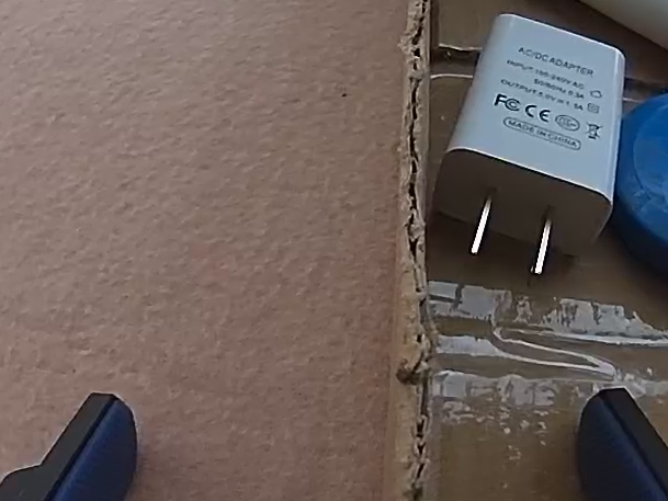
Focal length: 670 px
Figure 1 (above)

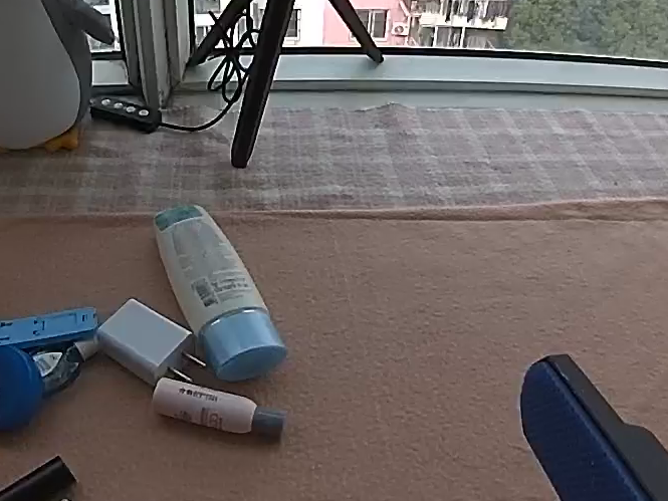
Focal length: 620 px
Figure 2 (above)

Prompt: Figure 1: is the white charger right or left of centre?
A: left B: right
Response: B

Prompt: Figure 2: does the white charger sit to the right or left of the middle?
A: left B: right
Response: A

